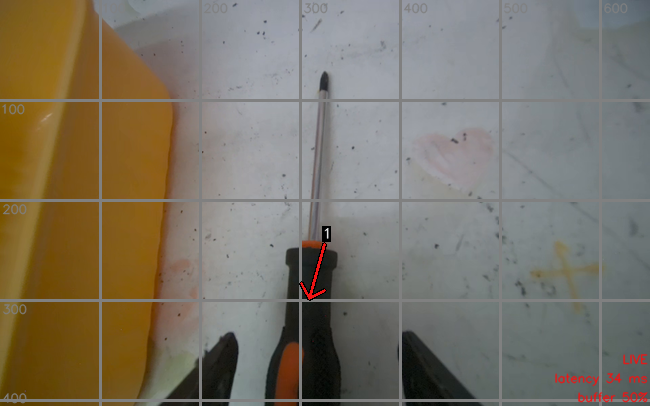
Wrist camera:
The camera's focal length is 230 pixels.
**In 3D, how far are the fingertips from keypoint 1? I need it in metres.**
0.017 m

